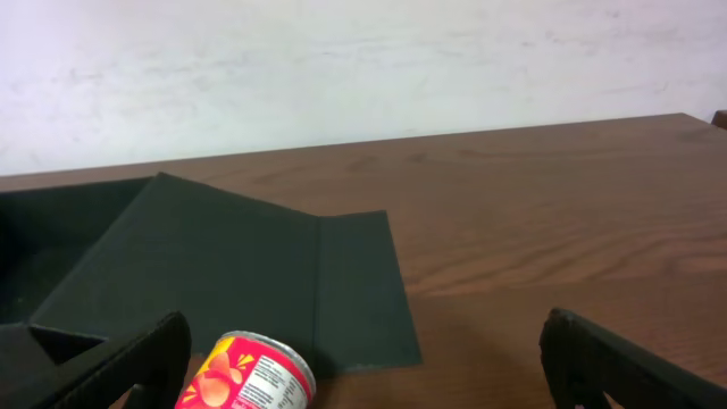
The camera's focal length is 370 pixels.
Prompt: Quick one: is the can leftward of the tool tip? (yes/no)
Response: Yes.

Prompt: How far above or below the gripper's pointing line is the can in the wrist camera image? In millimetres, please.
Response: Down by 90 mm.

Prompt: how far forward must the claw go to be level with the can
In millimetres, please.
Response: ~65 mm.

